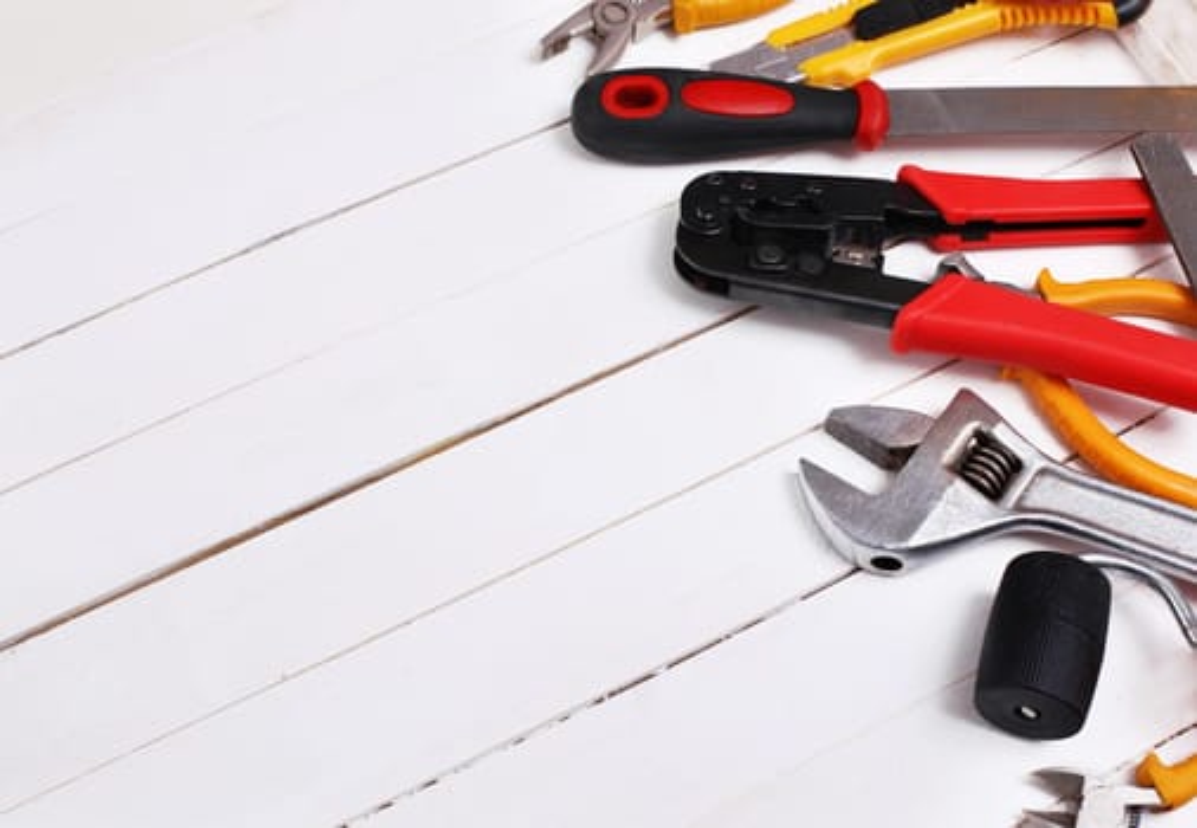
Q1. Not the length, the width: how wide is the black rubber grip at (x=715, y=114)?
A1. I'd say 0.031 meters.

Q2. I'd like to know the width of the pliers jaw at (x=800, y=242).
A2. Just about 0.044 meters.

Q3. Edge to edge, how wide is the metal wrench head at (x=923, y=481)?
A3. My estimate is 0.048 meters.

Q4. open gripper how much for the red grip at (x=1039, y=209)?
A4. I'd say 0.023 meters.

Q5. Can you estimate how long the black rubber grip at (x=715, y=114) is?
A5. My estimate is 0.113 meters.

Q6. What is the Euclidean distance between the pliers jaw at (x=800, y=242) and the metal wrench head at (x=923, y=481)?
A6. It comes to 0.098 meters.

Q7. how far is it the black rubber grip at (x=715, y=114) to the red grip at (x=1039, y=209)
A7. They're about 0.120 meters apart.

